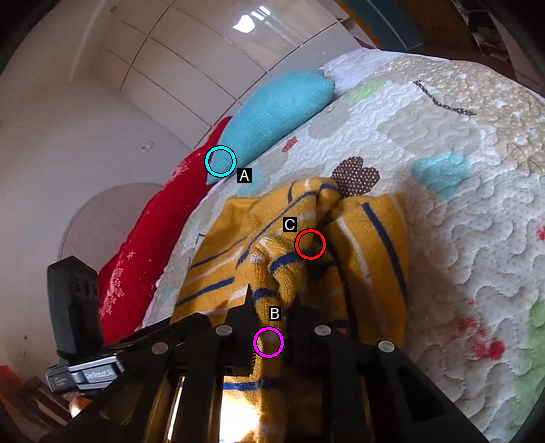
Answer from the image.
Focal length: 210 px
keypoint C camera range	12.6 cm
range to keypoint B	8.8 cm
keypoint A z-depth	54.6 cm
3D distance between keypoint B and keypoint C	6.4 cm
